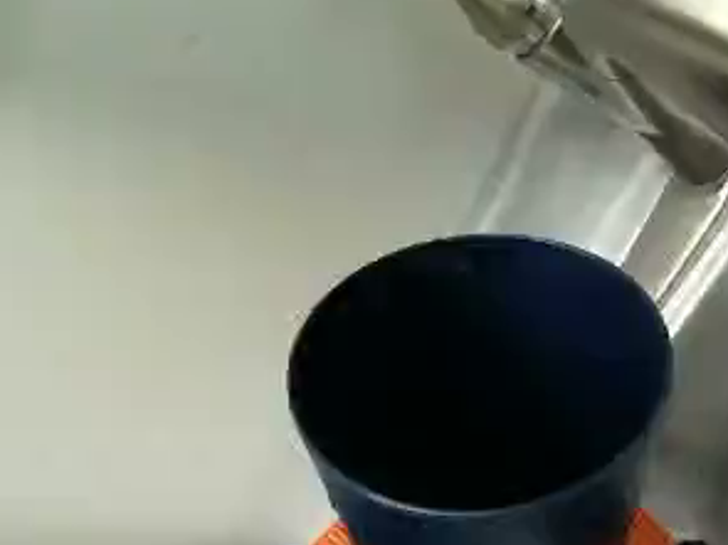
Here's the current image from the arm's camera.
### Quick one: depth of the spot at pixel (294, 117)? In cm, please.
43.2

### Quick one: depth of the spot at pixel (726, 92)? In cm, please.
14.6

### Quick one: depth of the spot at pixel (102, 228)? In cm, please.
43.9

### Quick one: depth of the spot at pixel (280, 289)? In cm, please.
47.5

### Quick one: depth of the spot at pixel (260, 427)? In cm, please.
52.0

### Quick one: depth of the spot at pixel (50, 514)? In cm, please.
51.5

